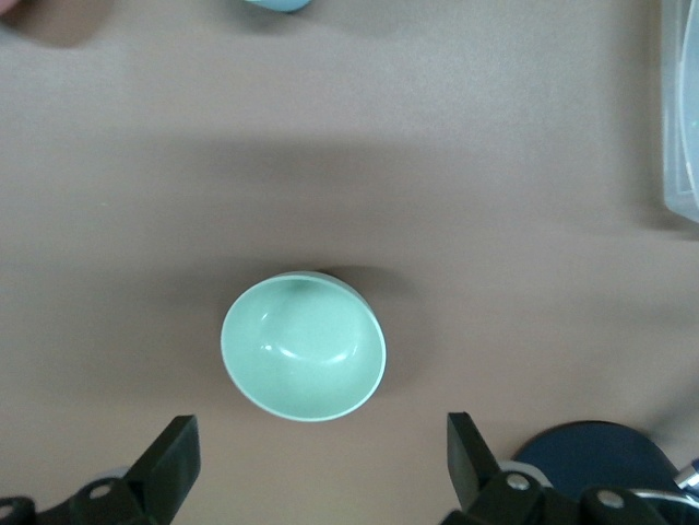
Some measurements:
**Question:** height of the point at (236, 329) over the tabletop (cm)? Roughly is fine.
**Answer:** 4

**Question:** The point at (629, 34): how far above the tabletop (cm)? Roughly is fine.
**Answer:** 0

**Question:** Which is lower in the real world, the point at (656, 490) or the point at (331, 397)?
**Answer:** point at (331, 397)

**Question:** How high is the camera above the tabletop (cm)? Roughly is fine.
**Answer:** 34

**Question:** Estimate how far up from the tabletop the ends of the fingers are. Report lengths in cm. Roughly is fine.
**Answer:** 21

